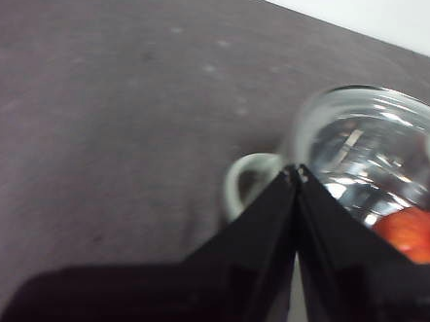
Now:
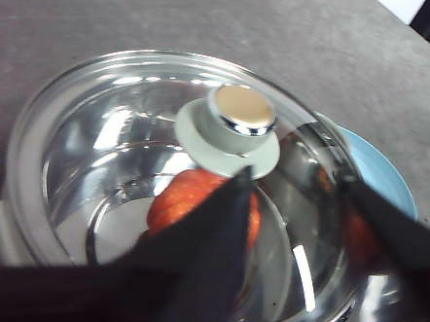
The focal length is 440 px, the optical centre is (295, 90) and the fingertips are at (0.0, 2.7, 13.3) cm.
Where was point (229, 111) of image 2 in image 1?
out of view
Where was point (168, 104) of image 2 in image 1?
[402, 155]
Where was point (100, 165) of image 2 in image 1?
[340, 183]
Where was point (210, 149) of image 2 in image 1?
out of view
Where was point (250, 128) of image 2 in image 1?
out of view
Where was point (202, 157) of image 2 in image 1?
out of view
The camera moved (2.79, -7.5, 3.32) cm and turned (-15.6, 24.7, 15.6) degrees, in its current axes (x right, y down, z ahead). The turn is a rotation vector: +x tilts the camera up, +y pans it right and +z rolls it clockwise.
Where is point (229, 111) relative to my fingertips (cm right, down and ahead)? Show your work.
Same point in image 1: out of view, so can't triangulate
Depth by eye ~ 26.4 cm
Right of the camera = (x - centre x) * depth / focal length = (229 - 295) * 26.4 / 440 = -4.0 cm
Down from the camera = (y - centre y) * depth / focal length = (111 - 90) * 26.4 / 440 = 1.3 cm
From the fingertips = (right, down, depth) - fingertips = (-4.0, 1.3, 26.4) - (0.0, 2.7, 13.3) = (-4.0, -1.4, 13.1) cm
If I closed now, would that point be between the fingertips? no
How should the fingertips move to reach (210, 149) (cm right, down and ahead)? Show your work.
Same point in image 1: out of view, so can't triangulate
Depth by eye ~ 26.6 cm
Right of the camera = (x - centre x) * depth / focal length = (210 - 295) * 26.6 / 440 = -5.1 cm
Down from the camera = (y - centre y) * depth / focal length = (149 - 90) * 26.6 / 440 = 3.6 cm
From the fingertips = (right, down, depth) - fingertips = (-5.1, 3.6, 26.6) - (0.0, 2.7, 13.3) = (-5.1, 0.9, 13.3) cm
If I closed now, would that point be between the fingertips? no
